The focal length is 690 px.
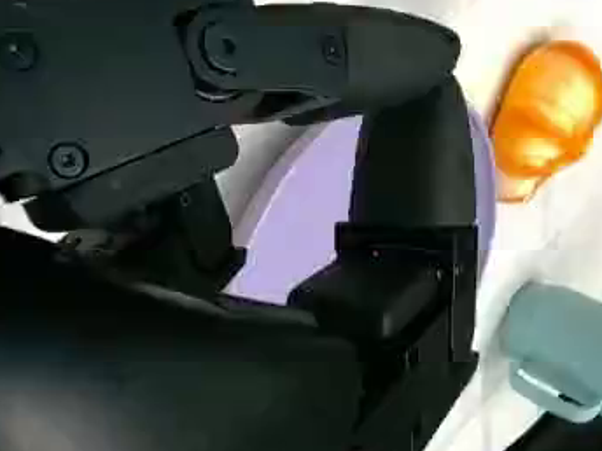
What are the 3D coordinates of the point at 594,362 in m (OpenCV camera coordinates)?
(0.203, 0.096, 0.462)

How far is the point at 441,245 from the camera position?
11.6cm

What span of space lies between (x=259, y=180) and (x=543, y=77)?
20.8 cm

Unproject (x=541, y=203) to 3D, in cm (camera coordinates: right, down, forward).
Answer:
(18.0, -1.6, 50.0)

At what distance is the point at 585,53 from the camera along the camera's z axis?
0.411 metres

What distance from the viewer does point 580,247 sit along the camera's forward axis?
1.922 feet

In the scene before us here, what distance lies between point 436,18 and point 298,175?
0.123 metres

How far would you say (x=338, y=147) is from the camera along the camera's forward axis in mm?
309

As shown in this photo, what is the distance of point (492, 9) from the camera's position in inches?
14.86

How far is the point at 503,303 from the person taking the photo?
0.507 metres

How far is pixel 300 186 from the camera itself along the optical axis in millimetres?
302

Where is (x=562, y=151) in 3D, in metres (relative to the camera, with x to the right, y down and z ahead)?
(0.166, -0.047, 0.420)

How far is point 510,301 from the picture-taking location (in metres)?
0.517

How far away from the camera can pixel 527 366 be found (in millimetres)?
503
